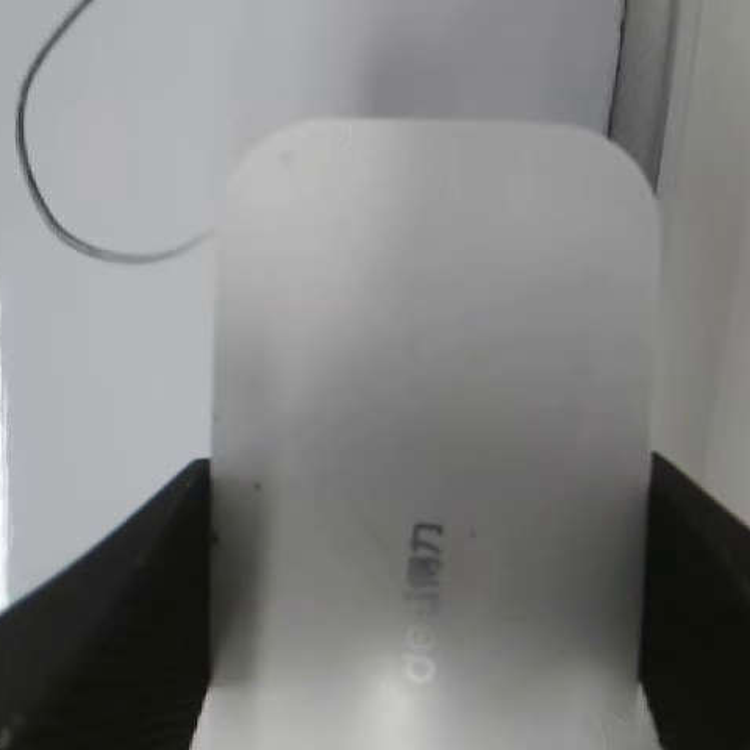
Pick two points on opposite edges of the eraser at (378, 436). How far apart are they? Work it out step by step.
True size ≈ 5.9 cm
Opposite edges: (213, 430), (648, 447)
Size in the image = √((648 - 213)² + (447 - 430)²) = 435 px
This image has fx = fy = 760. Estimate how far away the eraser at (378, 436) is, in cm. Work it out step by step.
Distance = focal length × true size / size in the image = 760 × 5.9 / 435 = 10.3 cm
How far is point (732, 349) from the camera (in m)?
0.212
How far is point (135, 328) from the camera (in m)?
0.214
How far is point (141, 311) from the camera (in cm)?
21.3
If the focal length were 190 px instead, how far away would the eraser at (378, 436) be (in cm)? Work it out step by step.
Distance = focal length × true size / size in the image = 190 × 5.9 / 435 = 2.6 cm
